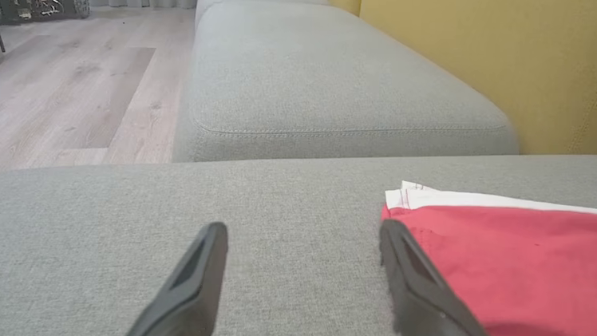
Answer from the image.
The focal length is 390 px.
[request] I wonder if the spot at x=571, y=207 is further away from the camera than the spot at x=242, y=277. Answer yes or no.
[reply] yes
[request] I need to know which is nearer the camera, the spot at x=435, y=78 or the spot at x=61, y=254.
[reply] spot at x=61, y=254
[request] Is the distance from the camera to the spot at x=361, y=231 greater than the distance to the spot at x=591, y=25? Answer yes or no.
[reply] no
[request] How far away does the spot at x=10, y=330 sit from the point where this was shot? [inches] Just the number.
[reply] 8.3
